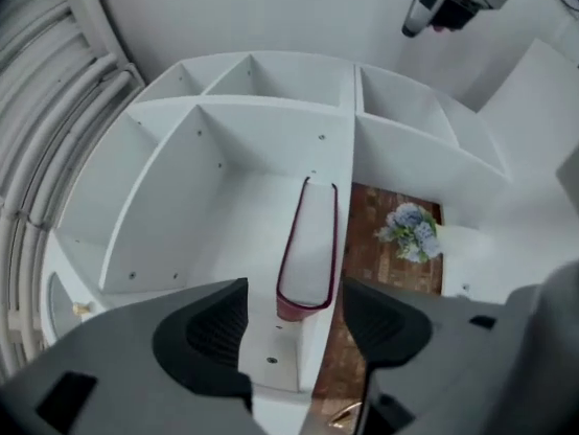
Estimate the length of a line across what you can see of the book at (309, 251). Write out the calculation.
Physical size ≈ 4.8 cm
Edge pixels: (286, 246), (337, 257)
Size in the image = √((337 - 286)² + (257 - 246)²) = 52 px
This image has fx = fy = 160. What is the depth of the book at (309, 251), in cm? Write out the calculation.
Depth = focal length · physical size / size in the image = 160 · 4.8 / 52 = 14.8 cm
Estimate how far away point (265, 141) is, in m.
0.354
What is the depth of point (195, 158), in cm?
32.4
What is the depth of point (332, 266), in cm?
13.5
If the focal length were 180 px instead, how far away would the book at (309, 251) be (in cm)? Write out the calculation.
Depth = focal length · physical size / size in the image = 180 · 4.8 / 52 = 16.6 cm
